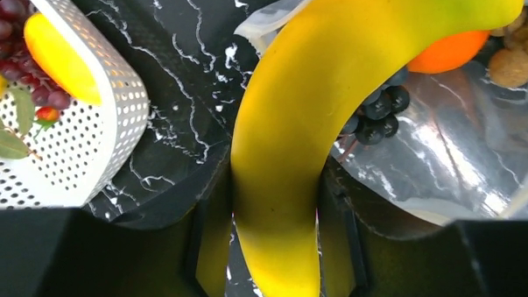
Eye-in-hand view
From the fingertips, the nearer of the basket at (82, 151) and the banana is the banana.
